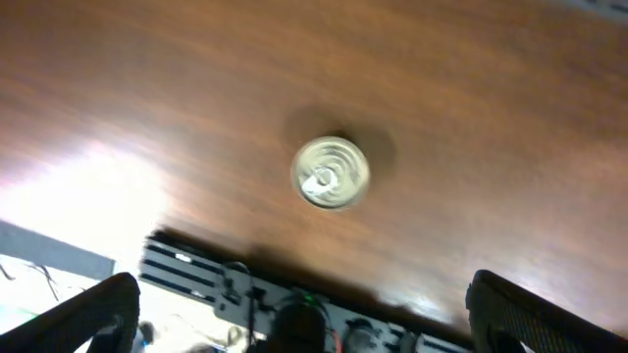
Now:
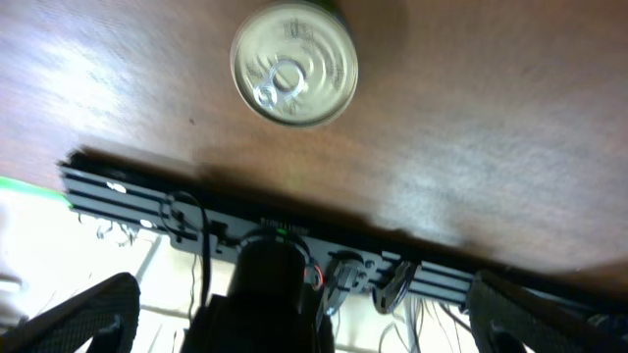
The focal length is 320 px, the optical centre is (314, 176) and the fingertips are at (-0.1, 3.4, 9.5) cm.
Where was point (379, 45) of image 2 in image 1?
[379, 162]
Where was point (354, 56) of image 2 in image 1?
[367, 166]
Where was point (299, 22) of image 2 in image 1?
[334, 146]
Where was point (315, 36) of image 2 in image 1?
[343, 154]
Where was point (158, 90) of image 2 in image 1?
[234, 187]
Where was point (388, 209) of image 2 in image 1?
[390, 285]
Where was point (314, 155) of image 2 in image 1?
[335, 237]
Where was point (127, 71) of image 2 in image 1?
[215, 174]
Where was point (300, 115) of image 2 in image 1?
[332, 201]
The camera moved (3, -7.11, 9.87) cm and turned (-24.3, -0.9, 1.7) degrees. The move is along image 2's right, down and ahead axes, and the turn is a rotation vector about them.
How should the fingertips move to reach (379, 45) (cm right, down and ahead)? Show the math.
Same point in image 1: (379, 162)
Lens distortion: small
Corrected for the turn = (379, 162) rotated by (24.3, 0.9, -1.7) degrees = (390, 12)
Parallax in y = 12 - 45 = -33 px
Pixels from centre = 12 - 176 = -164 px
Depth = (focal length * move down - pixels from centre * move ahead) / parallax = (320 * (-7.11) - (-164) * 9.87) / (-33) = (-2275.2 - (-1618.68)) / (-33) = -656.52 / (-33) = 19.9 cm
Right of the camera = (x - centre x) * depth / focal length = (379 - 314) * 19.9 / 320 = 4.0 cm
Down from the camera = (y - centre y) * depth / focal length = (45 - 176) * 19.9 / 320 = -8.1 cm
Offset = (right, down, depth) - fingertips = (4.0, -8.1, 19.9) - (-0.1, 3.4, 9.5) = (4.1, -11.5, 10.4) cm
Between the fingers? no
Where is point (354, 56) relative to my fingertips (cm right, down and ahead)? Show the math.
Same point in image 1: (367, 166)
Lens distortion: small
Corrected for the turn = (367, 166) rotated by (24.3, 0.9, -1.7) degrees = (376, 17)
Parallax in y = 17 - 56 = -39 px
Pixels from centre = 17 - 176 = -159 px
Depth = (focal length * move down - pixels from centre * move ahead) / parallax = (320 * (-7.11) - (-159) * 9.87) / (-39) = (-2275.2 - (-1569.33)) / (-39) = -705.87 / (-39) = 18.1 cm
Right of the camera = (x - centre x) * depth / focal length = (354 - 314) * 18.1 / 320 = 2.3 cm
Down from the camera = (y - centre y) * depth / focal length = (56 - 176) * 18.1 / 320 = -6.8 cm
Offset = (right, down, depth) - fingertips = (2.3, -6.8, 18.1) - (-0.1, 3.4, 9.5) = (2.4, -10.2, 8.6) cm
Between the fingers? no
